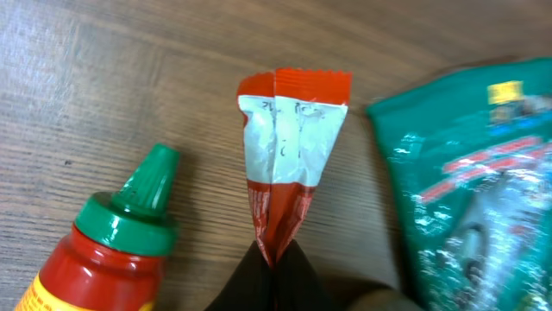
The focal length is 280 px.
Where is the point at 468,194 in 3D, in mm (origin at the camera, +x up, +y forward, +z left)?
(-25, 182, -127)

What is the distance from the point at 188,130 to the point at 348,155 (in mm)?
96

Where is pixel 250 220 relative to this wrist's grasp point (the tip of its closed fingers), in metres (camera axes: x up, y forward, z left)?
(-0.003, 0.067, 0.014)

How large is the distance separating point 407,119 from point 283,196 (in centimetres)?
12.1

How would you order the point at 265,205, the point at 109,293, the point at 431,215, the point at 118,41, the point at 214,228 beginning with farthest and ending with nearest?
1. the point at 431,215
2. the point at 214,228
3. the point at 118,41
4. the point at 109,293
5. the point at 265,205

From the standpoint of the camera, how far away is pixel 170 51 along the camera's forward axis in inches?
5.58

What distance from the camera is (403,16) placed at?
0.573ft

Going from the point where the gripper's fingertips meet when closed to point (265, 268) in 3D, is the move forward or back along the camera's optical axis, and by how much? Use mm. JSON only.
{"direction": "back", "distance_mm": 19}

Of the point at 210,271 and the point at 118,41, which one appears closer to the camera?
the point at 118,41

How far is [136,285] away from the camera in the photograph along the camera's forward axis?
108mm

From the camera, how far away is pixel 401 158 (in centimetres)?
17.0

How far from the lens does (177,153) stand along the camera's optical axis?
0.428 feet

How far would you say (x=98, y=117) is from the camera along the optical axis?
136 mm

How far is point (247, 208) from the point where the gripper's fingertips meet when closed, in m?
0.068

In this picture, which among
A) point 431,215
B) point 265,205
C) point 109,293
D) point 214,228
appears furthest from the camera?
point 431,215

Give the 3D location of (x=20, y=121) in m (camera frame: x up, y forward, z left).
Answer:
(0.016, 0.128, 0.118)

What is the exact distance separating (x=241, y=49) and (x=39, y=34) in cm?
9.3

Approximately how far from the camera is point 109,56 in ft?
0.443

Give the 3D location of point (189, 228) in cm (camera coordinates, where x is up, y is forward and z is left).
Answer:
(-3.9, 15.3, 4.7)

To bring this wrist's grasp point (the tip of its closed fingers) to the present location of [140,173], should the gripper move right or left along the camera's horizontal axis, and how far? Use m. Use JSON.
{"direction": "left", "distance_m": 0.058}

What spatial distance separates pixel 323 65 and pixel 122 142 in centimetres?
11.7

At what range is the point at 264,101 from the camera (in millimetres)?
81

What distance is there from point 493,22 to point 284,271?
0.752ft

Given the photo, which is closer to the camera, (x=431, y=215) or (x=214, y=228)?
(x=214, y=228)

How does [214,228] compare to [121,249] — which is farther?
[214,228]

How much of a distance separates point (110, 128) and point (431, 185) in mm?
187

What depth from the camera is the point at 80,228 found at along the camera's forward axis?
105 millimetres
